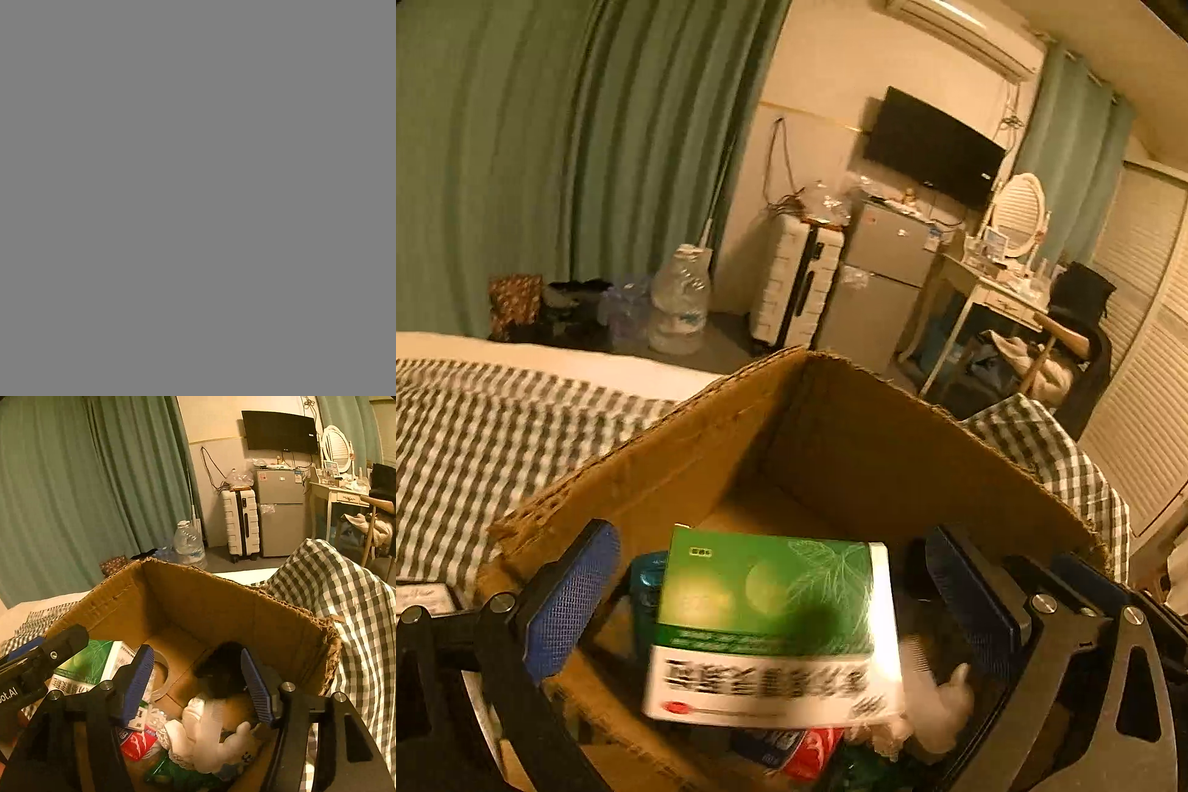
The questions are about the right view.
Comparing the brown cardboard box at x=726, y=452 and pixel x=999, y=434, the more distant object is pixel x=999, y=434.
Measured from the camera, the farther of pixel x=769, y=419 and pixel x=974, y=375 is pixel x=974, y=375.
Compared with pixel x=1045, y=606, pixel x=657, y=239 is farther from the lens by 171.2 centimeters.
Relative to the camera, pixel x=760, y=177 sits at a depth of 161.3 centimeters.
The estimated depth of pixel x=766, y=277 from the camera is 154.6 centimeters.
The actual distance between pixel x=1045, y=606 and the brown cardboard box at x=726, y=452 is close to 20.4 centimeters.
